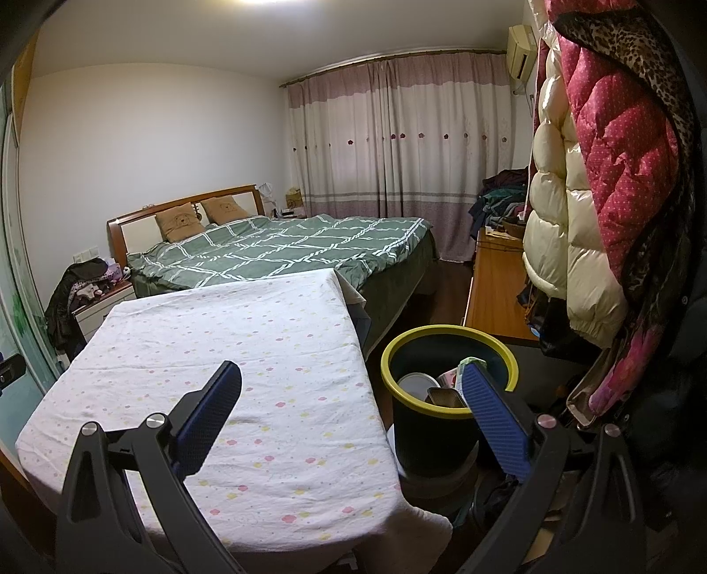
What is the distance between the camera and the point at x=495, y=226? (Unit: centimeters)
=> Maybe 182.9 centimeters.
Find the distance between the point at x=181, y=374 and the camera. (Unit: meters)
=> Roughly 0.342 meters from the viewpoint.
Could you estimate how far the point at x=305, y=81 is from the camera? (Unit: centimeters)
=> Roughly 287.1 centimeters from the viewpoint.
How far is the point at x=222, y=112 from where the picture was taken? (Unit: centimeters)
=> The camera is 242.2 centimeters from the point at x=222, y=112.
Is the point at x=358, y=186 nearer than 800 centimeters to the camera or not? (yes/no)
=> yes
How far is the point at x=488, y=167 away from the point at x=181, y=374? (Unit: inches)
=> Somewhere around 122.2 inches.
